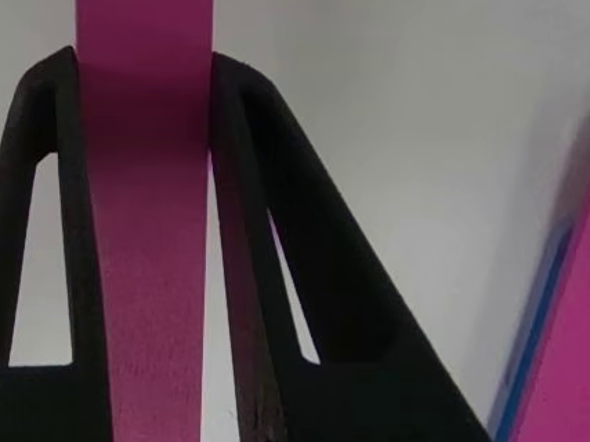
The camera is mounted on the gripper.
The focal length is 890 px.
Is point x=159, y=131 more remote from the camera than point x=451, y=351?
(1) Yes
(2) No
2
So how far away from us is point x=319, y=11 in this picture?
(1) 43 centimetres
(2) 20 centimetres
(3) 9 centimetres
2
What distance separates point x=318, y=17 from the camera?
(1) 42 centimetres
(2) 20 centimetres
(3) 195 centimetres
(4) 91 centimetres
2
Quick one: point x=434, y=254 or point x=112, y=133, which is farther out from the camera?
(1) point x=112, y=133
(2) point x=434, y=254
2
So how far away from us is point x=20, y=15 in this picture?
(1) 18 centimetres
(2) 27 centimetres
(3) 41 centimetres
1
